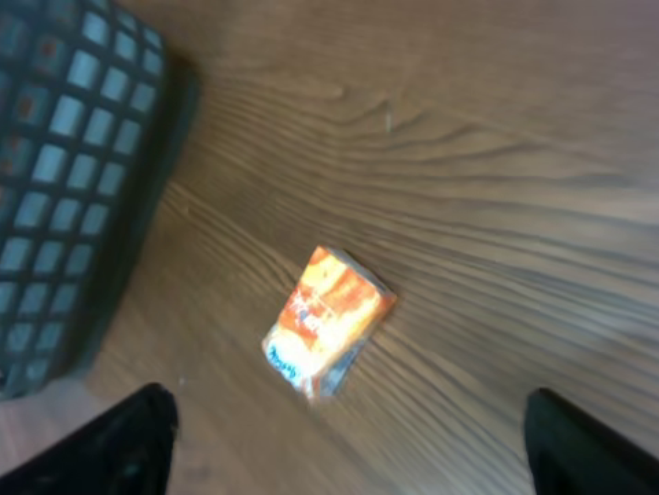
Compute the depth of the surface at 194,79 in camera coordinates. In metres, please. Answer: 0.412 metres
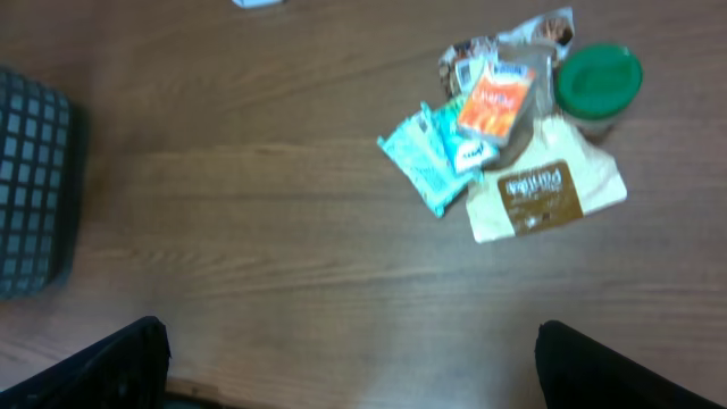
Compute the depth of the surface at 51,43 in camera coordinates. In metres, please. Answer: 0.754 metres
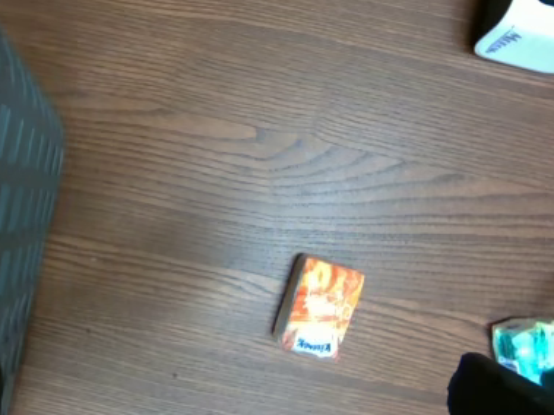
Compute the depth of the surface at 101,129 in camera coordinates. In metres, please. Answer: 0.387 metres
